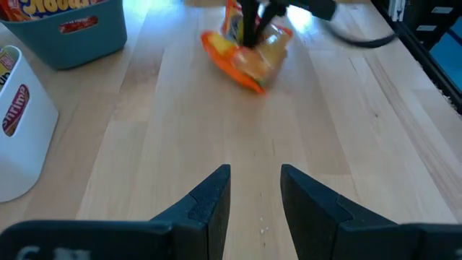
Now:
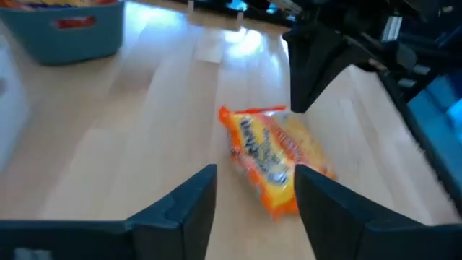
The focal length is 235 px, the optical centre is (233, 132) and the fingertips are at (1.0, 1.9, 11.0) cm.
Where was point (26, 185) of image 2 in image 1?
[65, 179]
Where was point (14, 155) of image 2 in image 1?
[51, 152]
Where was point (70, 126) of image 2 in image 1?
[92, 122]
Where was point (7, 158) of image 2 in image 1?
[45, 157]
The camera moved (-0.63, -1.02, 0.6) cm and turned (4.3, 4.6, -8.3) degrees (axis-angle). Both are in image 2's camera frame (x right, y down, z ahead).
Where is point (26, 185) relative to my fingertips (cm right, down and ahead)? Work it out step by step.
In image 1: (65, 179)
Lens distortion: small
With the camera's turn undone = (65, 179) rotated by (-4.3, -4.6, 8.3) degrees = (25, 173)
Disparity in y = 173 - 185 = -12 px
Pixels from centre = 173 - 132 = 41 px
Depth = (focal length * move down - pixels from centre * move ahead) / disparity = (235 * (-1.02) - 41 * 0.6) / (-12) = (-239.7 - 24.6) / (-12) = -264.3 / (-12) = 22.0 cm
Right of the camera ≈ -19.7 cm
Down from the camera ≈ 5.1 cm
From the fingertips = (right, down, depth) - fingertips = (-19.7, 5.1, 22.0) - (1.0, 1.9, 11.0) = (-20.7, 3.2, 11.0) cm
Between the fingers? no
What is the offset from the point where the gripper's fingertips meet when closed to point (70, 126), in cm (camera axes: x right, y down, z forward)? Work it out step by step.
In image 1: (92, 122)
Lens distortion: small
With the camera's turn undone = (92, 122) rotated by (-4.3, -4.6, 8.3) degrees = (67, 117)
Disparity in y = 117 - 126 = -9 px, too small to triangulate
Estimated depth ≈ 26.5 cm
Right of the camera ≈ -18.6 cm
Down from the camera ≈ -0.7 cm
From the fingertips = (right, down, depth) - fingertips = (-18.6, -0.7, 26.5) - (1.0, 1.9, 11.0) = (-19.6, -2.6, 15.5) cm
Between the fingers? no
